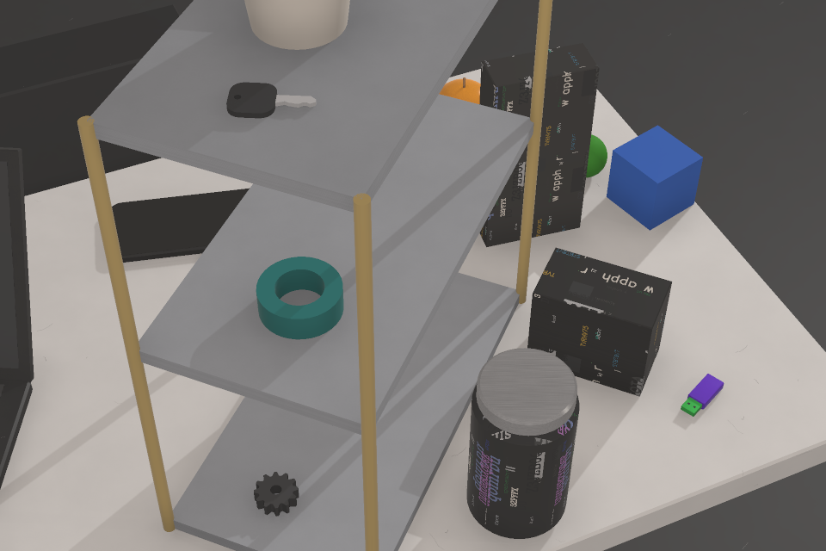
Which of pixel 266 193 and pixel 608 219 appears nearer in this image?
pixel 266 193

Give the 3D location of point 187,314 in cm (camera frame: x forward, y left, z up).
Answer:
(91.3, 14.5, -2.5)

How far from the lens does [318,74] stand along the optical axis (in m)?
0.79

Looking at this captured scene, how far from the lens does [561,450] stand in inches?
37.74

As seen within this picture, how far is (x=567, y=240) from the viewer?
1.24 m

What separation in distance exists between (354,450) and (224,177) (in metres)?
0.34

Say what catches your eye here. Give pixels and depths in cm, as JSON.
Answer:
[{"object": "gear", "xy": [273, 499], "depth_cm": 102.3}, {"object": "phone", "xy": [172, 224], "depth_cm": 124.2}]

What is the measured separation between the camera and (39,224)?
1.25m

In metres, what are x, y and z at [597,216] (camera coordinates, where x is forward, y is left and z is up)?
(1.263, -0.164, 0.052)

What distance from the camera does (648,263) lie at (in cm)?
122.2

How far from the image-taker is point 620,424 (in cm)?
109.9

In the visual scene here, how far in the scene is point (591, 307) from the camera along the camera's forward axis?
107.6 centimetres

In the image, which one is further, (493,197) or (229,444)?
(229,444)

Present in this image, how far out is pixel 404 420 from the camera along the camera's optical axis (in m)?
1.09

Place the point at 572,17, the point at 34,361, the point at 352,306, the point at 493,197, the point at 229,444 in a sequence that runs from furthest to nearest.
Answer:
the point at 572,17 → the point at 34,361 → the point at 229,444 → the point at 493,197 → the point at 352,306

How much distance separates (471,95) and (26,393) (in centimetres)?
47.7

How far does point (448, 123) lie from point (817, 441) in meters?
0.37

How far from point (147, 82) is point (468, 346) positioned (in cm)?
43.6
